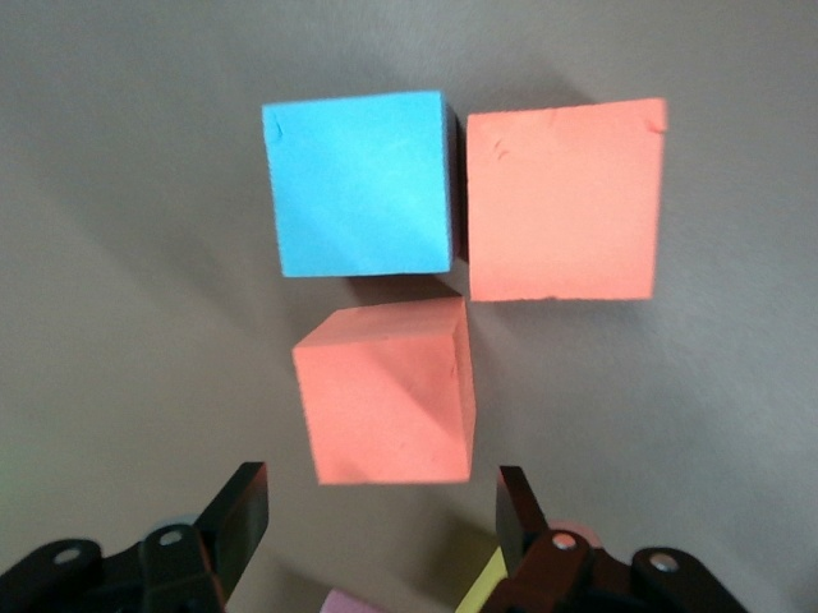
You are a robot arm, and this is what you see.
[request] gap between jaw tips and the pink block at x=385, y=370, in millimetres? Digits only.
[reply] 44
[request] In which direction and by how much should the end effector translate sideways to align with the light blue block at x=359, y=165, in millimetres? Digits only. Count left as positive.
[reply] 8
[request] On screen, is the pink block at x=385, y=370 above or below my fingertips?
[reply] above
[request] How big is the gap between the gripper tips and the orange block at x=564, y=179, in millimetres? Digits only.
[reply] 120
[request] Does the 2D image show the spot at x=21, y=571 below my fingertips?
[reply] yes
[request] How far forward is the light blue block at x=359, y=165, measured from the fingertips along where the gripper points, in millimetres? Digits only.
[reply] 12
